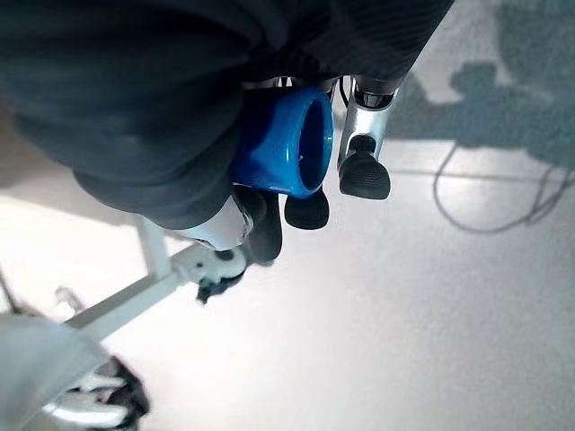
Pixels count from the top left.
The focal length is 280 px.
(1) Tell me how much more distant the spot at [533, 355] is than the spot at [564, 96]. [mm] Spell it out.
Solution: one hundred twenty-seven millimetres
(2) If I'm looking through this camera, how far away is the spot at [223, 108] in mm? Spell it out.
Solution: sixty-four millimetres
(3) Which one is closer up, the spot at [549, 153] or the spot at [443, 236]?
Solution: the spot at [549, 153]
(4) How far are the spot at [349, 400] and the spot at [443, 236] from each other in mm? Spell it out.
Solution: four hundred fifty millimetres
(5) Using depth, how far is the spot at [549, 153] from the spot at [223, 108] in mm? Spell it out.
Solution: four hundred seventy-three millimetres
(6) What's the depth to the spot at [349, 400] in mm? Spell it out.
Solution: six hundred sixty-one millimetres
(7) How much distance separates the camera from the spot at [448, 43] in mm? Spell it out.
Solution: three hundred fifty-three millimetres
